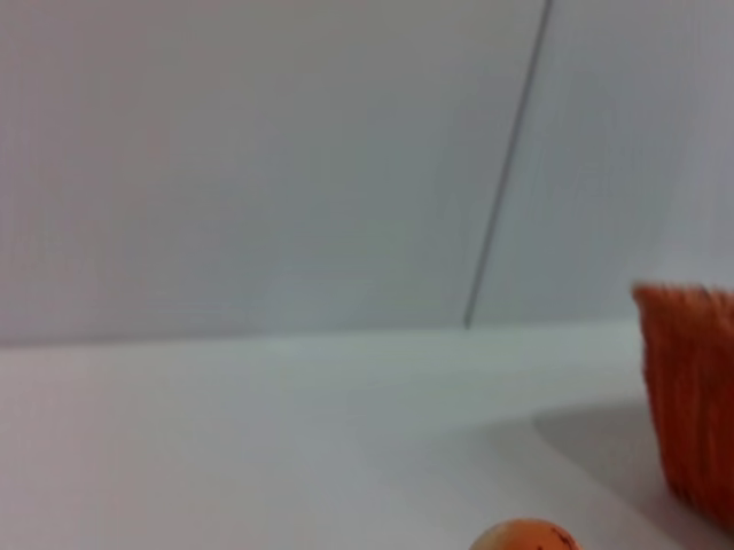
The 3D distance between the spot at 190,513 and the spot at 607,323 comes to 48.5 cm.
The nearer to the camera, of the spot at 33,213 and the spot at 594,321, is the spot at 33,213.
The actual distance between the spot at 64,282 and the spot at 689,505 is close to 40.8 cm.
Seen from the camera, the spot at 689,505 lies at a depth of 42.6 cm.
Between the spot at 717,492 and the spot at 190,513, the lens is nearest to the spot at 190,513.
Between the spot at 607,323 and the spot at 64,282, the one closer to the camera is the spot at 64,282.
